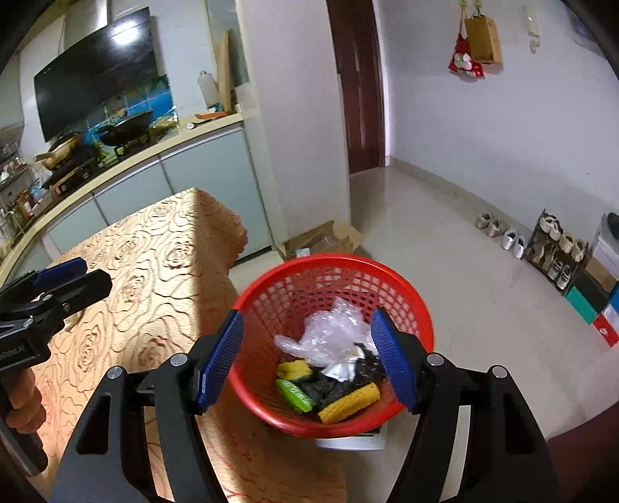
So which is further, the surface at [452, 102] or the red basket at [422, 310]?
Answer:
surface at [452, 102]
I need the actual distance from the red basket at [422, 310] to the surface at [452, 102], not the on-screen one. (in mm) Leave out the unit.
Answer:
1743
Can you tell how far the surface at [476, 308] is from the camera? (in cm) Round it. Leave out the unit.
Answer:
87
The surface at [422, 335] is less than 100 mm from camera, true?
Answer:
no
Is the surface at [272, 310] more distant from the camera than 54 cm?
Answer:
no
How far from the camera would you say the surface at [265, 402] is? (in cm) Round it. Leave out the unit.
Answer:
18
